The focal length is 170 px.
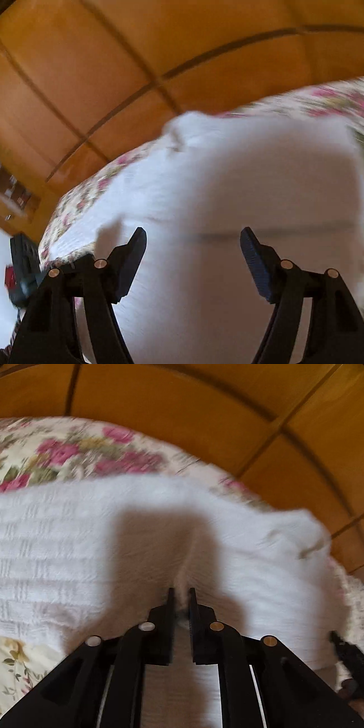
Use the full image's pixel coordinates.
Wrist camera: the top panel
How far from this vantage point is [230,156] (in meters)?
0.25

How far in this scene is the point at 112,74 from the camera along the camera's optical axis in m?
0.38

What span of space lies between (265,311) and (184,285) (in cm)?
10.1

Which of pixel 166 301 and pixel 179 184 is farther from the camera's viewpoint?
pixel 179 184

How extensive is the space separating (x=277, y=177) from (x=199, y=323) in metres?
0.20

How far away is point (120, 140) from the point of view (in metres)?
0.57

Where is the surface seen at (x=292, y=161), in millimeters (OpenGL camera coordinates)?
(144, 28, -190)

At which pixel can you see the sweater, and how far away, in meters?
(235, 196), 0.208 meters

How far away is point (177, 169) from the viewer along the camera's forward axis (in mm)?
283

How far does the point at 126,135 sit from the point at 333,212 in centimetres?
58.4

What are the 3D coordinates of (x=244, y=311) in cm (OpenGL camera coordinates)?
(5.9, -12.7, -12.5)

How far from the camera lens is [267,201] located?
0.18 metres

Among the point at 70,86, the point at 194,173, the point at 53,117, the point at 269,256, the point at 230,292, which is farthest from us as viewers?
the point at 53,117

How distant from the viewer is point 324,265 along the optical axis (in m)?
0.10

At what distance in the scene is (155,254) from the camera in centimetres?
22.9

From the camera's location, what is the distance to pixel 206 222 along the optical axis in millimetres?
213

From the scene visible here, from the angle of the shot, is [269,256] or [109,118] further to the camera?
[109,118]

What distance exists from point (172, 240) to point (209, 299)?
96 millimetres
